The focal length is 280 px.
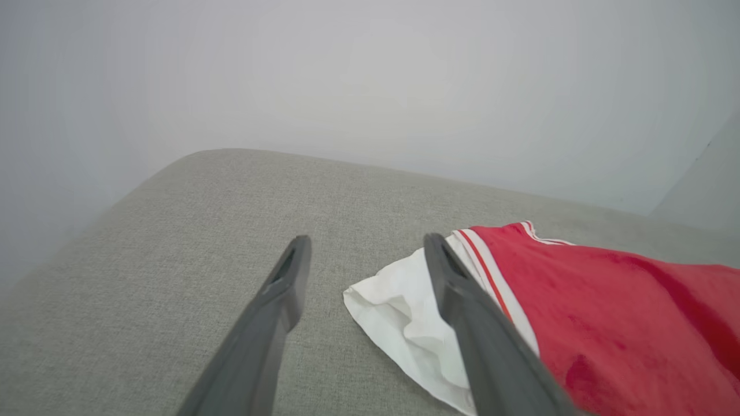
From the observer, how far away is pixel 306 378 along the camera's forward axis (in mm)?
180

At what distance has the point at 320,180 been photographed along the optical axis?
0.383m

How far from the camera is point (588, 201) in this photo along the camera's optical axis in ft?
2.150

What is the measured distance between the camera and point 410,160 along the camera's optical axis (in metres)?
0.608

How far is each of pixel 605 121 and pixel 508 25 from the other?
0.291 m

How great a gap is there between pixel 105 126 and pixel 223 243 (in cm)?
58.3

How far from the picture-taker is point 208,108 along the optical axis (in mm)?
562

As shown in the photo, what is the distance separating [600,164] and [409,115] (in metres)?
0.440

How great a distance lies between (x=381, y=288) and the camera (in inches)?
8.45

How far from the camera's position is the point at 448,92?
0.535 meters

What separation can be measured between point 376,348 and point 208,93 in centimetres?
56.5

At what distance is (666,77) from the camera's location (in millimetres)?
509

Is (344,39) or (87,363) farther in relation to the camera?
(344,39)

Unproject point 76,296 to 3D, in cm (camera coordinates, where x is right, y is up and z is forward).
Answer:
(-22.4, -7.2, 20.8)

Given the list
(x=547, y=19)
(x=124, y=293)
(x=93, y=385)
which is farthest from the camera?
(x=547, y=19)

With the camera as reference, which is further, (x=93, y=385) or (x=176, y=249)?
(x=176, y=249)

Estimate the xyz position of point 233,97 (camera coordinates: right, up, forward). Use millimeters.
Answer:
(-261, 205, 549)

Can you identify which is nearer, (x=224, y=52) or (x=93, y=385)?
(x=93, y=385)

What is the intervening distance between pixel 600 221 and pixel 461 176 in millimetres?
277

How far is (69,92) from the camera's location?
55.4cm

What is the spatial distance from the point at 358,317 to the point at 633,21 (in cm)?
67.3

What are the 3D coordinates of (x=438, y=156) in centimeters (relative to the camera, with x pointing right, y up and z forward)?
(15.0, 9.7, 60.4)

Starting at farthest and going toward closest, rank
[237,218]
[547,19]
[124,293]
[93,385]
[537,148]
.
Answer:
1. [537,148]
2. [547,19]
3. [237,218]
4. [124,293]
5. [93,385]
